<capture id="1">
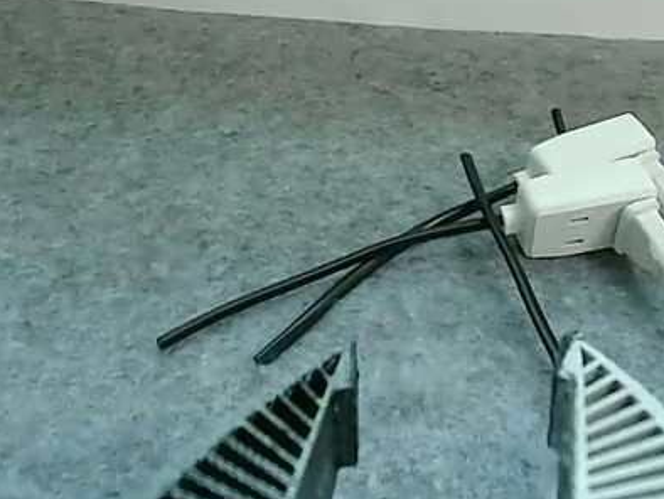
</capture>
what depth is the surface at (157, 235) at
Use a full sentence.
Along the camera's viewing axis, the surface at (157, 235) is 312 mm out.
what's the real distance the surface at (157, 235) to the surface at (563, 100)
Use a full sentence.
The surface at (157, 235) and the surface at (563, 100) are 218 mm apart.
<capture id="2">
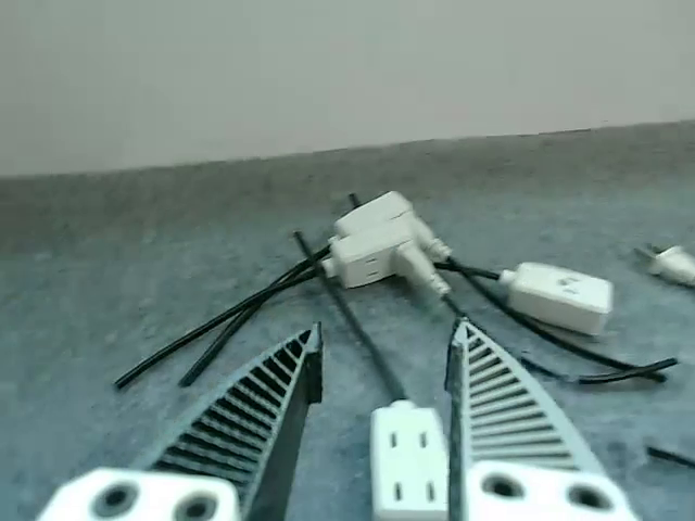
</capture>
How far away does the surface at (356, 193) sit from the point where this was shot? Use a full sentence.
The depth of the surface at (356, 193) is 477 mm.
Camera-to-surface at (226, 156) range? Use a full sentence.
The camera is separated from the surface at (226, 156) by 513 mm.
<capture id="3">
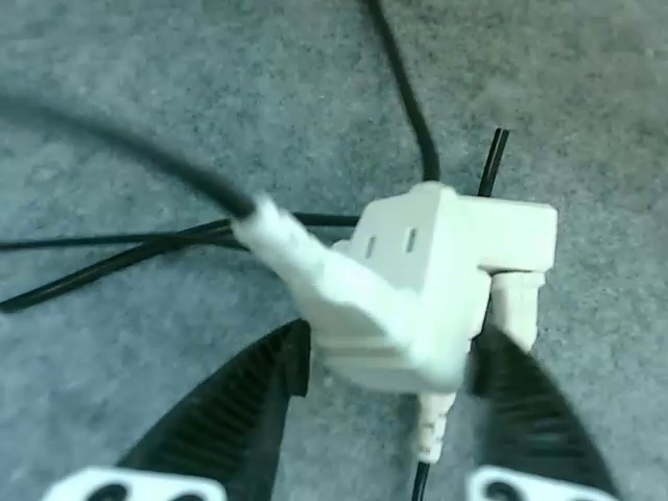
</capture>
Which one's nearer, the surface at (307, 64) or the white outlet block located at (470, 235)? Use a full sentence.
Of the surface at (307, 64) and the white outlet block located at (470, 235), the camera is closer to the white outlet block located at (470, 235).
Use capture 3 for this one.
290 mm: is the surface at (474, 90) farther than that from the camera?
No.
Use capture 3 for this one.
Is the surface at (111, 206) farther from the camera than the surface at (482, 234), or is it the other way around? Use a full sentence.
Between the surface at (111, 206) and the surface at (482, 234), the one lying at greater depth is the surface at (111, 206).
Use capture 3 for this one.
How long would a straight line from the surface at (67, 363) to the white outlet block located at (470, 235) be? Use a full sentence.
A straight line from the surface at (67, 363) to the white outlet block located at (470, 235) would be 135 mm long.
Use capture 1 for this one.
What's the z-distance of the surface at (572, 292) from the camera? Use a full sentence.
The surface at (572, 292) has a depth from the camera of 277 mm.
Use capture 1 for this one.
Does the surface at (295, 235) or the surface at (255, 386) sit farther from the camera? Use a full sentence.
Between the surface at (255, 386) and the surface at (295, 235), the one that lies farther from the camera is the surface at (295, 235).
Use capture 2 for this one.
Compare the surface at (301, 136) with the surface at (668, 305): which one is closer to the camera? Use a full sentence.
For the surface at (301, 136) versus the surface at (668, 305), closer to the camera is the surface at (668, 305).
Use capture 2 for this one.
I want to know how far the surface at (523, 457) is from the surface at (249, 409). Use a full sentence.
A straight line from the surface at (523, 457) to the surface at (249, 409) would be 53 mm long.
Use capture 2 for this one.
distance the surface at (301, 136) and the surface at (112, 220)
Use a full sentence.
The estimated distance from the surface at (112, 220) to the surface at (301, 136) is 202 mm.
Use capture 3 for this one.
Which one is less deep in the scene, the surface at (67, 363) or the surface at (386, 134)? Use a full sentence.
When the surface at (67, 363) and the surface at (386, 134) are compared by distance to the camera, the closer is the surface at (67, 363).
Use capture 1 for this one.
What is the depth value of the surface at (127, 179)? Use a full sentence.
The camera is separated from the surface at (127, 179) by 343 mm.
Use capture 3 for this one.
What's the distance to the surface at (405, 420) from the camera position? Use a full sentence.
The surface at (405, 420) lies at roughly 157 mm from the camera.
